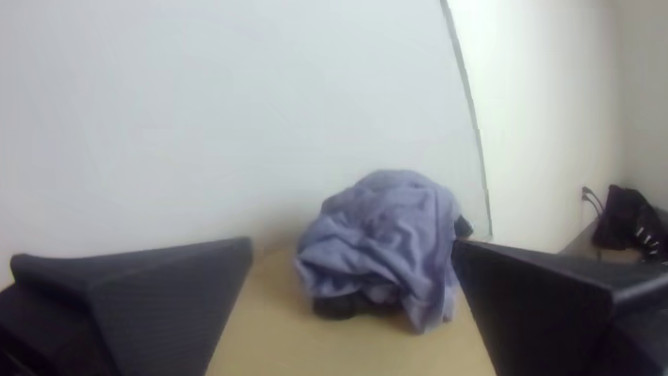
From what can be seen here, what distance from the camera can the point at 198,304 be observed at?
0.074 meters

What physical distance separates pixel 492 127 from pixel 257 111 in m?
0.617

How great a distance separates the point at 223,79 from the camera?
23.11 inches

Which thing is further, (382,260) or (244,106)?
(244,106)

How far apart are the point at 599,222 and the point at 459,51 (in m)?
1.160

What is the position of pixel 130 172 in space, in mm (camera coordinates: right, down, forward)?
(-429, -24, 584)

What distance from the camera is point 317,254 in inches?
15.34

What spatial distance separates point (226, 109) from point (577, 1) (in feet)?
3.915

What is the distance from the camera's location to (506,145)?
84.2cm

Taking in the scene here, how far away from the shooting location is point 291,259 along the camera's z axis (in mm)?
564

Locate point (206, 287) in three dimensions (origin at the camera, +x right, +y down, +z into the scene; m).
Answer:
(-0.034, 0.027, 0.078)

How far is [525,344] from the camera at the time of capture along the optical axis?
62mm

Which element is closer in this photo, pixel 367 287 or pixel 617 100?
pixel 367 287

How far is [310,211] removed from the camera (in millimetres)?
729

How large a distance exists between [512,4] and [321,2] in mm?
557

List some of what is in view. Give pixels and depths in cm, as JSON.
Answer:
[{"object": "bunched cloth", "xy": [387, 241], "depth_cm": 38.0}]

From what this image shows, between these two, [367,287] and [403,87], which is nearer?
[367,287]

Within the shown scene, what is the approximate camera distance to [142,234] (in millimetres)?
629
